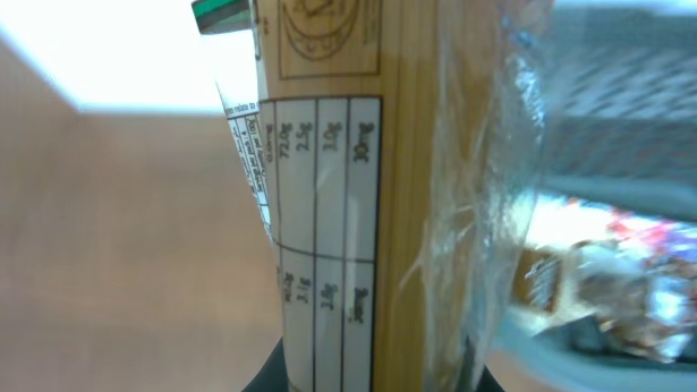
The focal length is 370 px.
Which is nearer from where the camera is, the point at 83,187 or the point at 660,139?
the point at 660,139

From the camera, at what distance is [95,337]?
46.7cm

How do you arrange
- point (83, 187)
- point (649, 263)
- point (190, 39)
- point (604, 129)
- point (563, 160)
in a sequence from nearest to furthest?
point (649, 263)
point (604, 129)
point (563, 160)
point (190, 39)
point (83, 187)

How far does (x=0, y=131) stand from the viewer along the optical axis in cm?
53.8

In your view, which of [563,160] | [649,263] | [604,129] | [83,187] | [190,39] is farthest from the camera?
[83,187]

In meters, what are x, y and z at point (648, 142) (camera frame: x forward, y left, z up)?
(0.440, -0.364, 0.065)

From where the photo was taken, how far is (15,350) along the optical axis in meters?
0.463

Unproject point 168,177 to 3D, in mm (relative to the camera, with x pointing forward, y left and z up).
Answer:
(565, 277, 29)

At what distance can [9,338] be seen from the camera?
1.540ft

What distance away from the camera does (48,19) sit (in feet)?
1.688

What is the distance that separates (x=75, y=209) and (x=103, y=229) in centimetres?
6.3

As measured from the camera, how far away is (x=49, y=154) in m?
0.590

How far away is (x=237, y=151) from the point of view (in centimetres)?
58.1

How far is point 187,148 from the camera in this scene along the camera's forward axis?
1.923ft

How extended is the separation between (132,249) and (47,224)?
143mm

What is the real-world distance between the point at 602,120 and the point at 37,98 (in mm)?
807

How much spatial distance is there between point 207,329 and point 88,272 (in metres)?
0.193

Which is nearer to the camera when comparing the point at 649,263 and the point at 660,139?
the point at 649,263

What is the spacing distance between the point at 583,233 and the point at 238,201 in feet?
1.475

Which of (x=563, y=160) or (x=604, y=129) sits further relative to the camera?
(x=563, y=160)

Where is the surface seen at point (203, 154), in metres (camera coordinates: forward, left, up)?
(0.580, 0.228, 0.065)

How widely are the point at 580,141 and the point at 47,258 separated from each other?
73.2 centimetres

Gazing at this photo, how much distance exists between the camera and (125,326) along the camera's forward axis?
471mm
